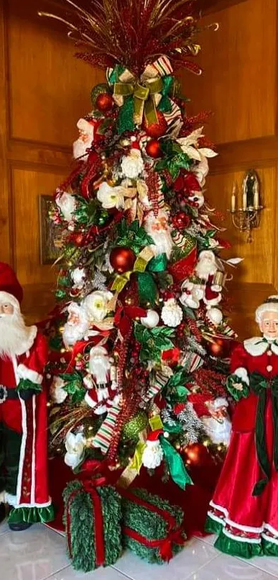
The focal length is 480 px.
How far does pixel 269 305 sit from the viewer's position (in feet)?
5.50

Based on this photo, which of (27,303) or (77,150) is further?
(27,303)

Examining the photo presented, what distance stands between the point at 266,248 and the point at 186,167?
782 mm

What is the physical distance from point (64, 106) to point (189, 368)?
157cm

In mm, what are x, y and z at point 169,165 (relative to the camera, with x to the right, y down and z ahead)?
(114, -456, 1760)

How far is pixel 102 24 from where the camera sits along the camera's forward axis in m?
1.83

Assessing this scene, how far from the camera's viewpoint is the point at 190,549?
1.64 m

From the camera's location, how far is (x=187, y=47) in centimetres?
187

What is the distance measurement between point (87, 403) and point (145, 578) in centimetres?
60

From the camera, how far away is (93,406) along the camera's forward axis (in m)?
1.78

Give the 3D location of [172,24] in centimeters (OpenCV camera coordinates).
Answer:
(13, -104, 187)

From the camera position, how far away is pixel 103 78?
8.85ft

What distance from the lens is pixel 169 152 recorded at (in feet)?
5.86

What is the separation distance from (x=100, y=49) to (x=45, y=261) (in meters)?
1.06

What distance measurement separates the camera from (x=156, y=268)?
1756 millimetres

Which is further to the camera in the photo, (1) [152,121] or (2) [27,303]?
(2) [27,303]

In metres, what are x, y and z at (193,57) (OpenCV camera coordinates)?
(0.30, -1.26, 2.60)

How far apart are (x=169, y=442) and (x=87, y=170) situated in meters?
1.06

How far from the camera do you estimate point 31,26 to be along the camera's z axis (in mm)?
2369

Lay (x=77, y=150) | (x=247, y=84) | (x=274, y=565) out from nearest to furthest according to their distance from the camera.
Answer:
1. (x=274, y=565)
2. (x=77, y=150)
3. (x=247, y=84)

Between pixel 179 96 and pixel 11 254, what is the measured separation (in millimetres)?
1079

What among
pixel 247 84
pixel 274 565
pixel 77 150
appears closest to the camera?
pixel 274 565

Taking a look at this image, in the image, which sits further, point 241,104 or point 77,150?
point 241,104
